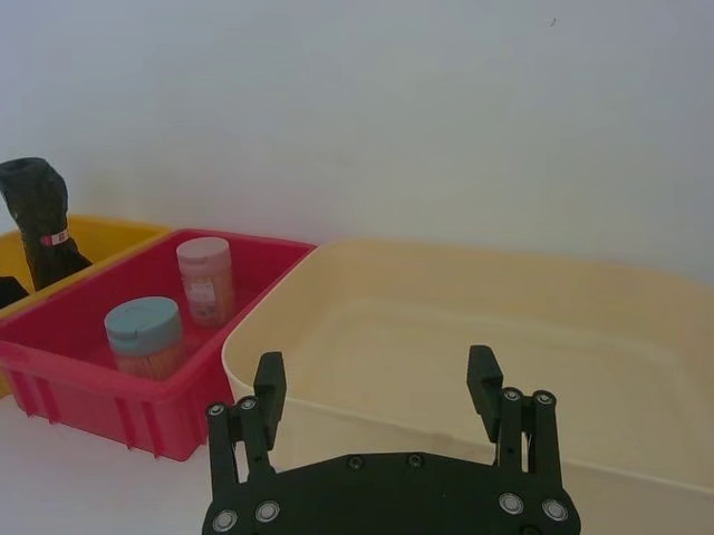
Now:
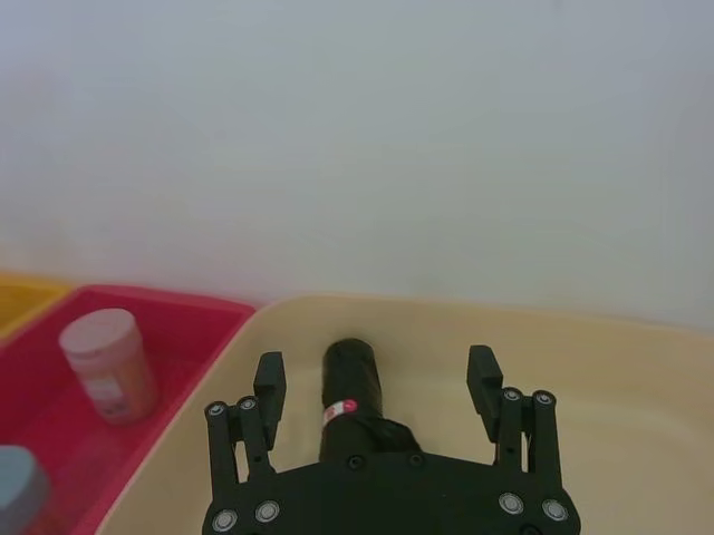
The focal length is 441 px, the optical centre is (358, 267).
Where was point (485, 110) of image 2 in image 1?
[501, 93]
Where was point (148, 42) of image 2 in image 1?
[261, 41]
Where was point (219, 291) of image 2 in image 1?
[285, 238]
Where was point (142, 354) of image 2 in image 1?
[231, 272]
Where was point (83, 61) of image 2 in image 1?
[210, 54]
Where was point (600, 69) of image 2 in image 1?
[582, 63]
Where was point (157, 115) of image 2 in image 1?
[259, 94]
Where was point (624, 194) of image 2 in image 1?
[602, 156]
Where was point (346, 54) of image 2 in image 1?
[403, 51]
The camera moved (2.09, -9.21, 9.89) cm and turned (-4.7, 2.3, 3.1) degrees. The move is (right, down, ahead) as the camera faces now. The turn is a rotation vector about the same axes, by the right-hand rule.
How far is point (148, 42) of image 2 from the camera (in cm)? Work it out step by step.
Match in image 1: (261, 41)
Lens distortion: small
Corrected for the turn = (261, 41) rotated by (4.7, -2.3, -3.1) degrees = (223, -3)
Shift in x = 223 − 148 = 75 px
Pixels from centre = 223 − 358 = -135 px
Depth = (focal length × move right − pixels from centre × move ahead) ÷ shift = (441 × 2.09 − (-135) × 9.89) ÷ 75 = (921.69 − (-1335.15)) ÷ 75 = 2256.84 ÷ 75 = 30.1 cm
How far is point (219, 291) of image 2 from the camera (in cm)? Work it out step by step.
Match in image 1: (285, 238)
Lens distortion: small
Corrected for the turn = (285, 238) rotated by (4.7, -2.3, -3.1) degrees = (263, 206)
Shift in y = 206 − 291 = -85 px
Pixels from centre = 206 − 267 = -61 px
Depth = (focal length × move down − pixels from centre × move ahead) ÷ shift = (441 × (-9.21) − (-61) × 9.89) ÷ (-85) = (-4061.61 − (-603.29)) ÷ (-85) = -3458.32 ÷ (-85) = 40.7 cm
